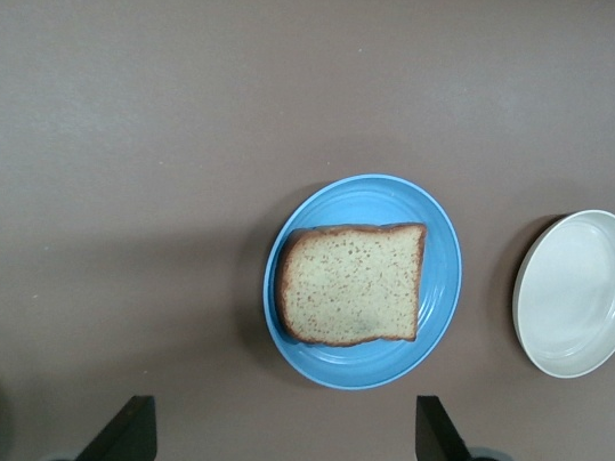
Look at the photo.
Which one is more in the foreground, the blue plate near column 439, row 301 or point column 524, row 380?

blue plate near column 439, row 301

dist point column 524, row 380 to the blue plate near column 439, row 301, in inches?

7.2

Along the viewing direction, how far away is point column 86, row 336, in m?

0.342

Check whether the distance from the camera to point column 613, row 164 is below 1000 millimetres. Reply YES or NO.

YES

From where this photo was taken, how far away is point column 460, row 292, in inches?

18.3

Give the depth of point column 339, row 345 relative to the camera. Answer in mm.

394

